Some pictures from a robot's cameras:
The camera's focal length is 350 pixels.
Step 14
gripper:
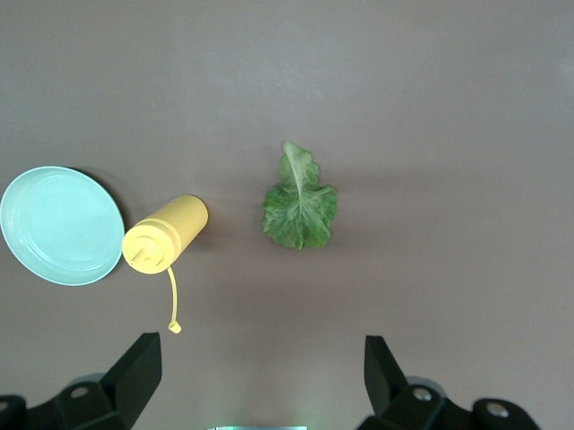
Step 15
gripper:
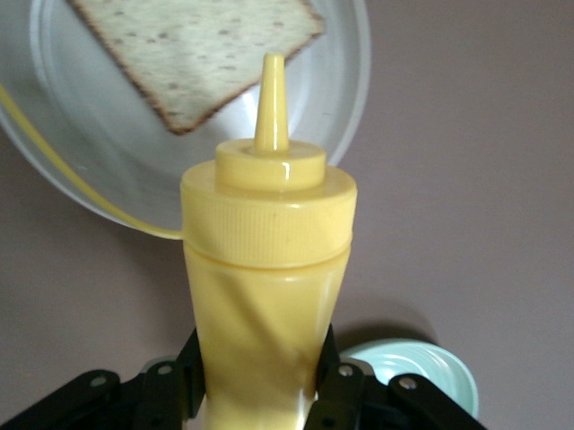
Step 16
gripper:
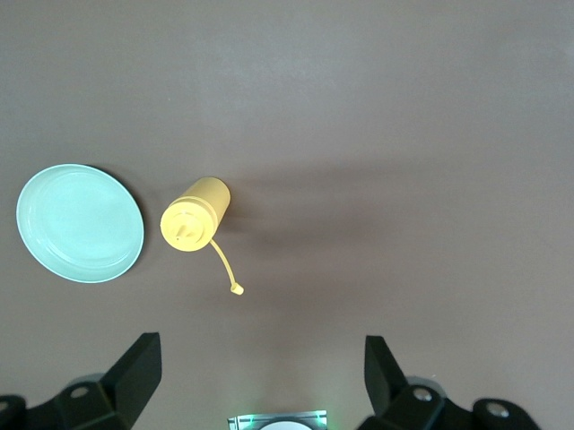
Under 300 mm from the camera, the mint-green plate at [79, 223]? no
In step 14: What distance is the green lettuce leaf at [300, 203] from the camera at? I'd estimate 533 mm.
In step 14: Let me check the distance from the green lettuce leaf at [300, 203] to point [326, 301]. 183 mm or so.
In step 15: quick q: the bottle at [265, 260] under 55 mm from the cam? no
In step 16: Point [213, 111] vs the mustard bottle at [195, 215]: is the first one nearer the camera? no
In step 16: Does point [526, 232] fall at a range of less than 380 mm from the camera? no
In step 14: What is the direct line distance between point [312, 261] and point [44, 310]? 489 mm or so.
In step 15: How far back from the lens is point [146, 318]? Point [146, 318] sits about 244 mm away.
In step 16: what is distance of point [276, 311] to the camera It's roughly 623 mm from the lens.
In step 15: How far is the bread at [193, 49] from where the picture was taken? It's roughly 186 mm from the lens.
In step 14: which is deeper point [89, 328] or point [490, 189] Point [89, 328], I'd say.
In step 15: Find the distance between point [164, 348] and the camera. Looks like 253 mm.
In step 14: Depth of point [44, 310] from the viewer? Looks like 616 mm.
